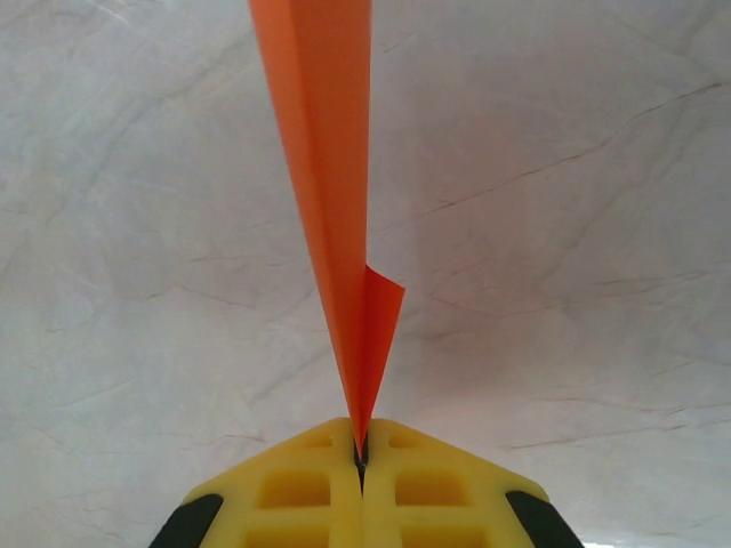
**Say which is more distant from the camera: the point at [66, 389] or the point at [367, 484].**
the point at [66, 389]

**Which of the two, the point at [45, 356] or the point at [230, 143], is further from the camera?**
the point at [45, 356]

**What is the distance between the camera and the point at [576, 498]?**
159 mm

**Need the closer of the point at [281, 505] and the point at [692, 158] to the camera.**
the point at [281, 505]

